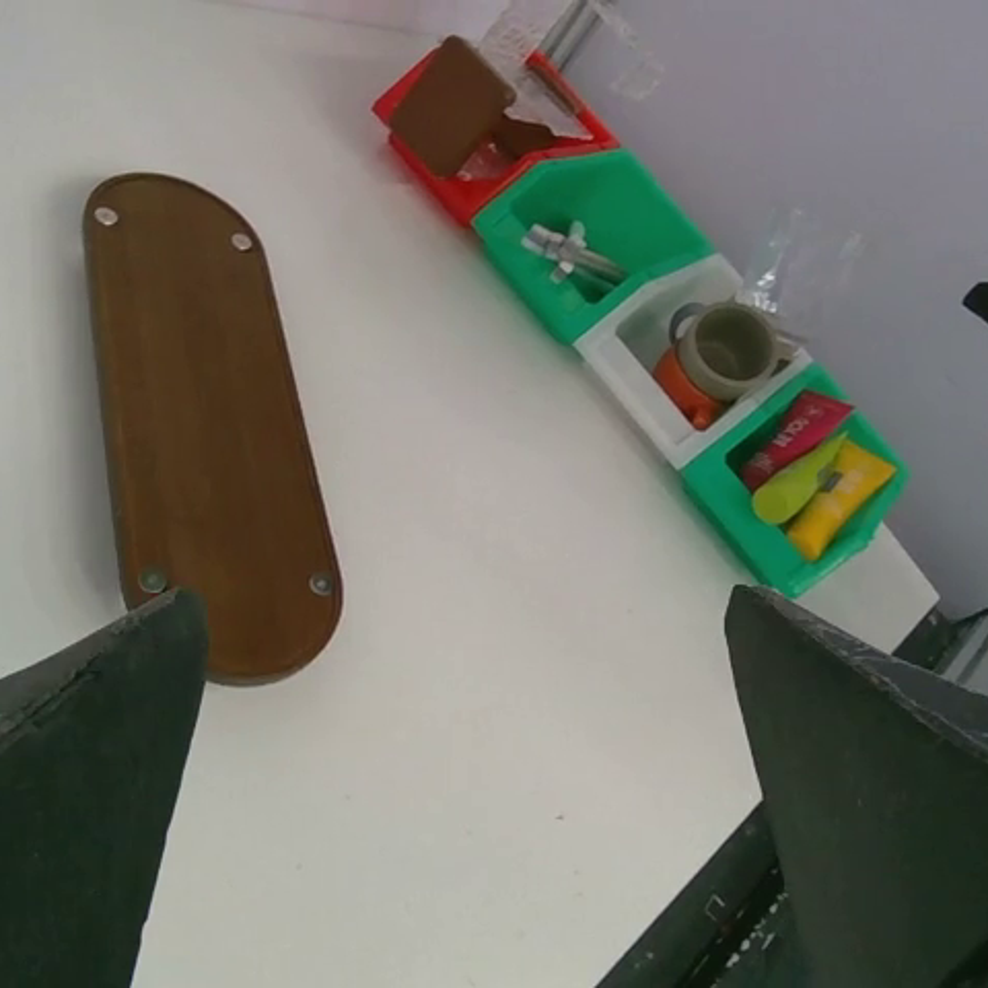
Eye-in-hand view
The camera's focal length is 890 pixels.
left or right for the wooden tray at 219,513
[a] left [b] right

[a]

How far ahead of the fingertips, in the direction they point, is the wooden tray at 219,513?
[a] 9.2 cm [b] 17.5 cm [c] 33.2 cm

[b]

